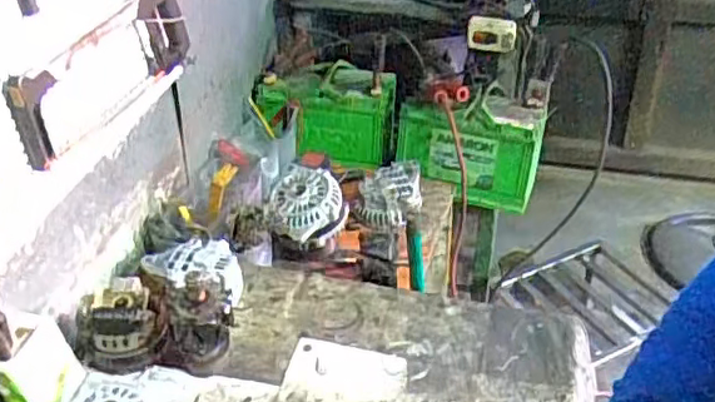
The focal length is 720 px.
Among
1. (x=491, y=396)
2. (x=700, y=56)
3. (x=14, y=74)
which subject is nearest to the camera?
(x=14, y=74)

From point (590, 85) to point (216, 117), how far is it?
1.216 meters

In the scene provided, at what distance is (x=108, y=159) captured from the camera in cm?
112.6

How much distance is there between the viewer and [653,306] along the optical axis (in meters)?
1.796

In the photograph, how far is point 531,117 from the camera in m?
1.564

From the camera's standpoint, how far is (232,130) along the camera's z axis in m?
1.489

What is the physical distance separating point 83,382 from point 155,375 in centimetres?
9.6

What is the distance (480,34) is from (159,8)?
746mm

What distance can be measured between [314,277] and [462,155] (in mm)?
507

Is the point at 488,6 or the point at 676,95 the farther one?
the point at 676,95

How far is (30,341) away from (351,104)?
2.938ft

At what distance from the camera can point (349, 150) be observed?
1670 mm

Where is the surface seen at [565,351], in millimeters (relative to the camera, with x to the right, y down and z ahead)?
(304, 219, 1069)

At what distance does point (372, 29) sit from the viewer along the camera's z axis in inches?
63.96

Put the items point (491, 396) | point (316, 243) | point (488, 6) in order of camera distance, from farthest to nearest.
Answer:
1. point (488, 6)
2. point (316, 243)
3. point (491, 396)

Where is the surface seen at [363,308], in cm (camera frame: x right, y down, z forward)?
(1.0, 16.9, 115.0)

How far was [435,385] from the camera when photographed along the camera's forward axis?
3.379ft

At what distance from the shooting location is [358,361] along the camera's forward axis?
1.060 m

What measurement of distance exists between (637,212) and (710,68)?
491 mm

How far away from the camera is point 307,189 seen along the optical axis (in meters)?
1.306

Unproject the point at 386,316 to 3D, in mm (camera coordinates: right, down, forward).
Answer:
(45, 179, 1138)

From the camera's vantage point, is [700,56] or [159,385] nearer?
[159,385]

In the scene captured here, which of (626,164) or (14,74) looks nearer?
(14,74)
